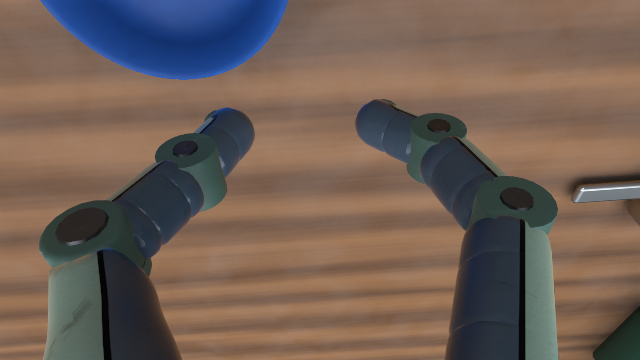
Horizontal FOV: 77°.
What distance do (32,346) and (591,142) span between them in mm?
506

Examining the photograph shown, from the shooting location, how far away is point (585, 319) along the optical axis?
42.0 cm

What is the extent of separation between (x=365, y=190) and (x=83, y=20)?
18.0cm

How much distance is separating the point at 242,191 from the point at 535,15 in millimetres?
189

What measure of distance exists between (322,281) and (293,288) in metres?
0.027

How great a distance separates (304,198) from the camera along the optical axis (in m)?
0.269

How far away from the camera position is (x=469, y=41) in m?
0.199

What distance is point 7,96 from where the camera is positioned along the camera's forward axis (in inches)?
8.05

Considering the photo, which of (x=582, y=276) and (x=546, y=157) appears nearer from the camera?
(x=546, y=157)

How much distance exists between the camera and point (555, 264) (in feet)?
1.127

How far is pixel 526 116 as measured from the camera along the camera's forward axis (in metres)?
0.233

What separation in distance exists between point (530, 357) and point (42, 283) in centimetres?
37.3

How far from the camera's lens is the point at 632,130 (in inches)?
9.63

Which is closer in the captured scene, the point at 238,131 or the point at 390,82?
the point at 238,131

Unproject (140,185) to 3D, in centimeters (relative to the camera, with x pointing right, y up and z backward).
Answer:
(-3.0, -0.1, -6.8)

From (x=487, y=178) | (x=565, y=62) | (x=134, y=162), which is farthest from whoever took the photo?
(x=134, y=162)

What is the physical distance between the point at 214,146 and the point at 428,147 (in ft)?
0.133

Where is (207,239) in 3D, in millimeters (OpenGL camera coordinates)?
(-82, -44, -293)

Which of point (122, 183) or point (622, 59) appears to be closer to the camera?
point (622, 59)

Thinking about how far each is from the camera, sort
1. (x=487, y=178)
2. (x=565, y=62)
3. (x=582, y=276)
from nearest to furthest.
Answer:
(x=487, y=178) → (x=565, y=62) → (x=582, y=276)

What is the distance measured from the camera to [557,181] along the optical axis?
0.272 metres

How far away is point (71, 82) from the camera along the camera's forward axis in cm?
20.1

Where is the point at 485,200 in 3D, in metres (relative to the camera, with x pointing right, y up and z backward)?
(0.025, -0.003, -0.062)
